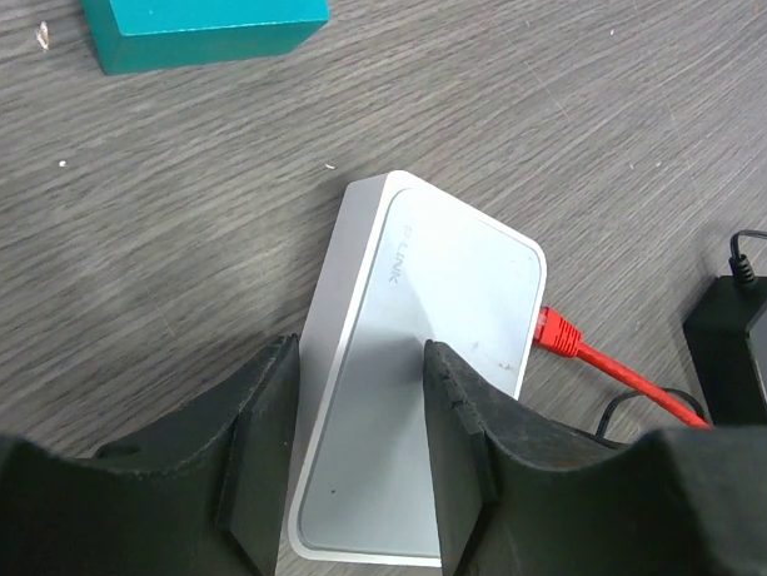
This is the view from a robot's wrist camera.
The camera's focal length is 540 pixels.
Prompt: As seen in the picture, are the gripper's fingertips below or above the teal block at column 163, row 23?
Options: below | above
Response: below

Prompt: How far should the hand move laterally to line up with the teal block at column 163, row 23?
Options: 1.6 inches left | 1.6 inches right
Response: 1.6 inches left

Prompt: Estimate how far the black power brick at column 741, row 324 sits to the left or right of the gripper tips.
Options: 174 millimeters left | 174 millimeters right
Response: 174 millimeters right

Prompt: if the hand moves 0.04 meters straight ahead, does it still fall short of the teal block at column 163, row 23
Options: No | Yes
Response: No

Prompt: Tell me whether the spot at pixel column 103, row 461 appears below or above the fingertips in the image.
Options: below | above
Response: below

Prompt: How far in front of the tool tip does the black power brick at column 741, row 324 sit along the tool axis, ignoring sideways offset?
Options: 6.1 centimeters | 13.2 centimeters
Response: 6.1 centimeters

